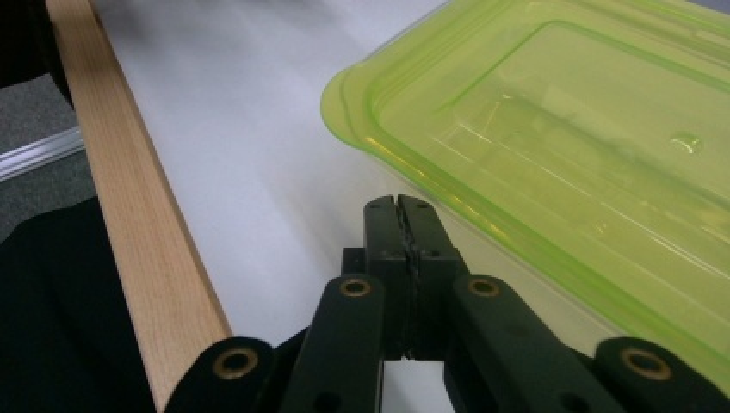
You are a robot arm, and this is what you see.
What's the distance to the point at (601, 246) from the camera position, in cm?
11.6 cm
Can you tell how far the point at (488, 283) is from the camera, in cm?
7.1 cm
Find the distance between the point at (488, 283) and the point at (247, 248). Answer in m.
0.090 m
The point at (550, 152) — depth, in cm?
14.9 cm
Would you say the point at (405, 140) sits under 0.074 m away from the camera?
Nope
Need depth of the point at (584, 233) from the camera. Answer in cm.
12.1 cm
